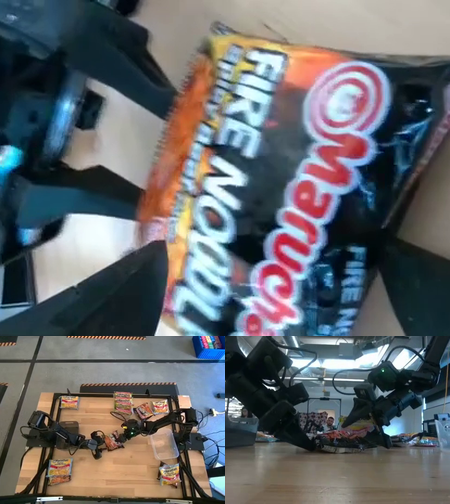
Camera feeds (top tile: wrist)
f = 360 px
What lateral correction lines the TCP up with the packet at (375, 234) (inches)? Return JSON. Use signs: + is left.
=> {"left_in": -0.9}
